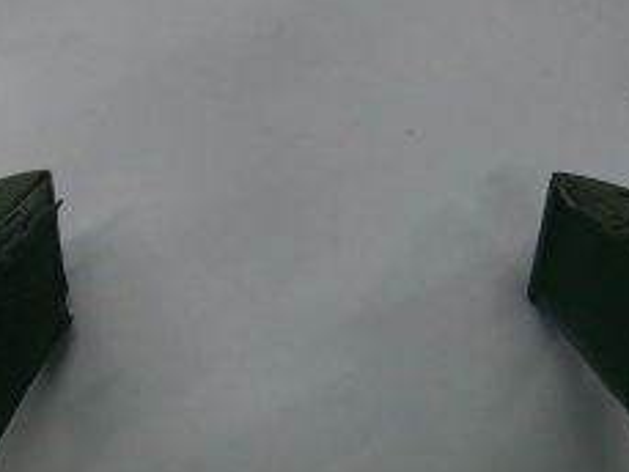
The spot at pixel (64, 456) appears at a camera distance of 9 cm.
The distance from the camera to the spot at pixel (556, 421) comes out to 10 cm.
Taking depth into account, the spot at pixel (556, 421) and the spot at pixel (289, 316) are 5 cm apart.
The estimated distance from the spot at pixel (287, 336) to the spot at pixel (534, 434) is 4 cm.
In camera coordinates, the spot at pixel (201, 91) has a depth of 12 cm.
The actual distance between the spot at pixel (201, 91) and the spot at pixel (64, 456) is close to 7 cm.
